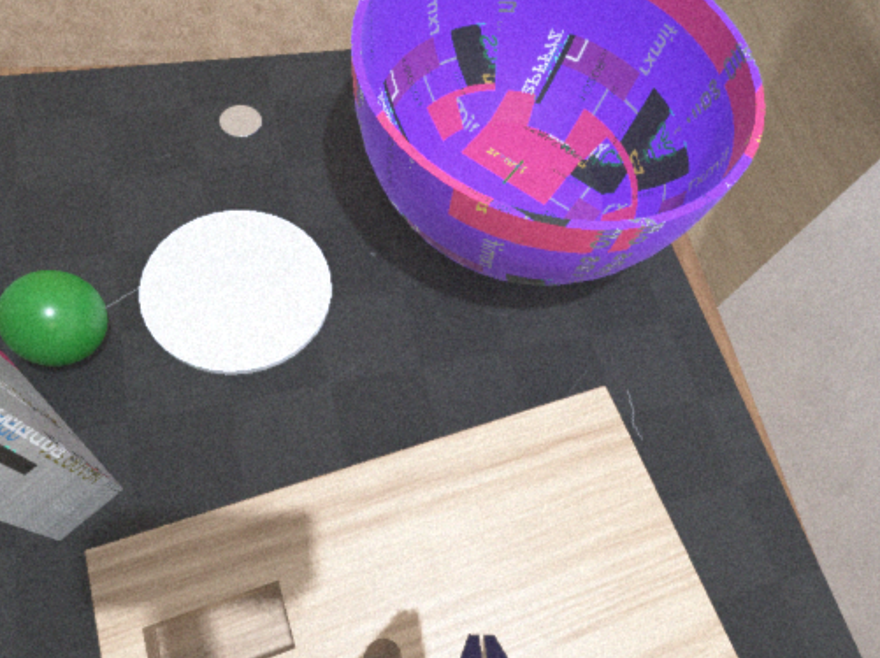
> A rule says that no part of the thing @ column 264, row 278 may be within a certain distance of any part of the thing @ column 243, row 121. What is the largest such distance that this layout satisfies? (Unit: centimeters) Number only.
5.0
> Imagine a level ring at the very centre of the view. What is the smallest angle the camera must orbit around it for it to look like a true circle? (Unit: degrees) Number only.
28
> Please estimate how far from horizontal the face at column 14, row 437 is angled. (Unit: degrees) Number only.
90
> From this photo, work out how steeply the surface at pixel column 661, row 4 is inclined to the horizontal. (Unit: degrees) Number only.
87
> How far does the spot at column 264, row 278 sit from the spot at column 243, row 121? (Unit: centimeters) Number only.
10.0
